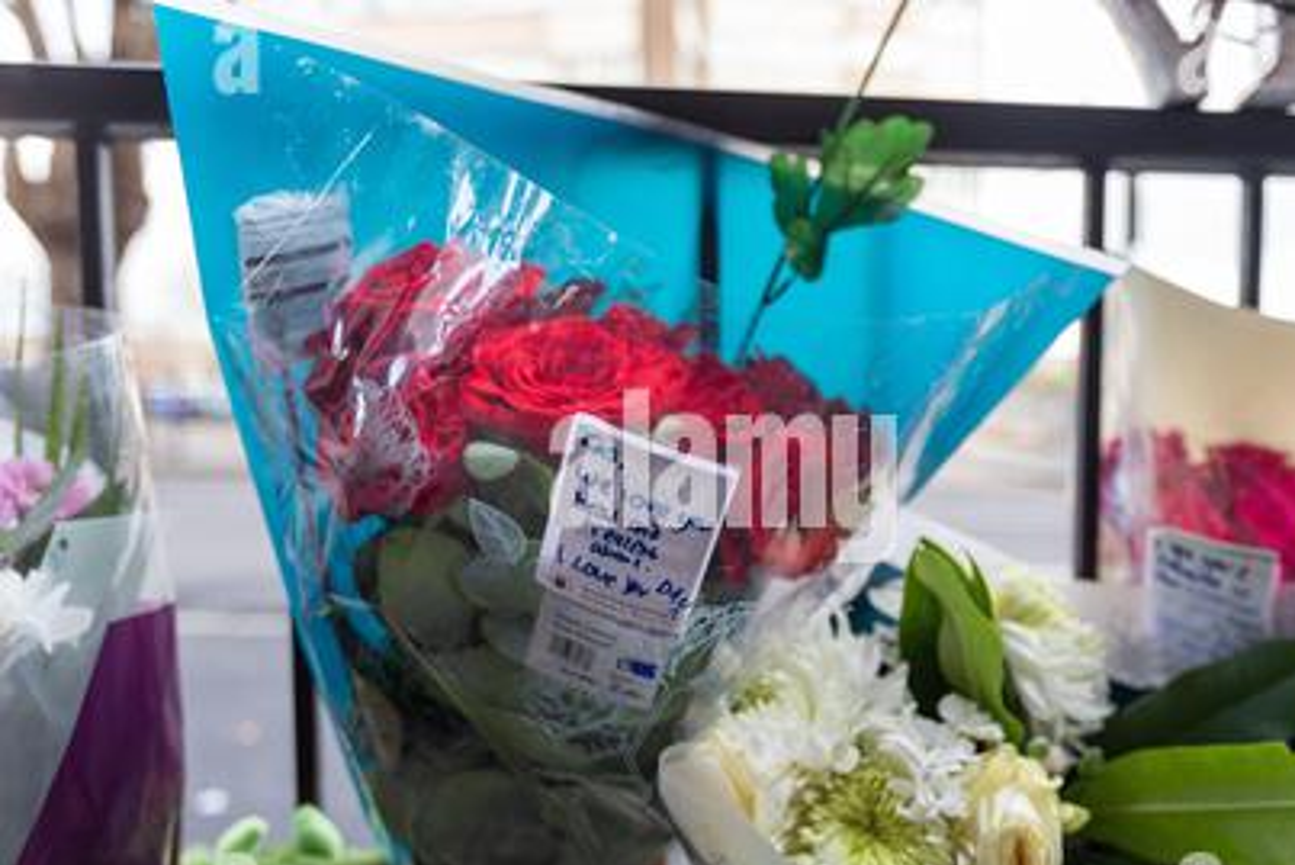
Input: Could you tell me the width of the railing post at (1090,393)? [millimeters]
Output: 15 mm
Input: Tell me how wide the handwritten note at (625,557) is. [millimeters]
Output: 67 mm
Input: What is the depth value of the bouquet wrapped in plastic at (1026,786)? [millimeters]
Output: 832 mm
